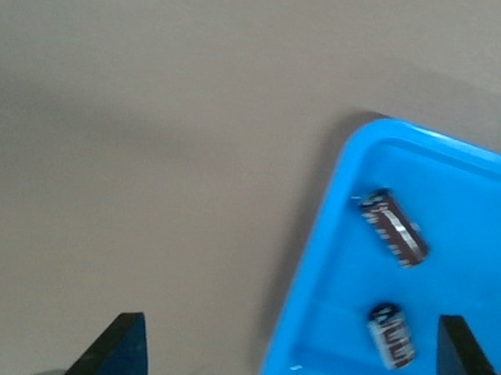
Would you need to add to the capacitors at <392, 336>'s x-coordinate to reach the centre's x?
no
If the camera pans steadily, which direction, right or left, makes the capacitors at <392, 336> drop out of view soonest?
left
